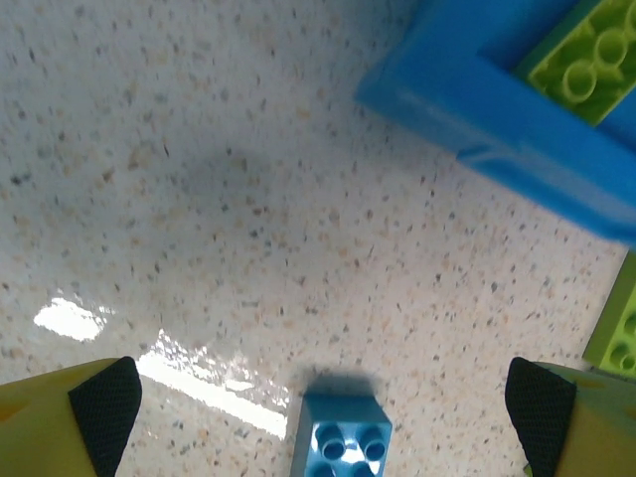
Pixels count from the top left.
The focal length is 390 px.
Operator: How far does the hand need to go straight ahead to be even with the blue brick at 343,434?
Robot: 27 mm
Operator: Quick one: is the green lego at 581,65 leftward of the tool tip?
Robot: no
Operator: From the tips of the fingers, how far forward along the approach axis is the green lego at 581,65?
Robot: 80 mm
Operator: How far is the blue brick at 343,434 laterally from where the fingertips are?
Robot: right: 8 mm
Operator: Up or down, and how much, to bring the fingers in line with the green lego at 581,65 in the wrist camera picture?
Robot: up: 66 mm
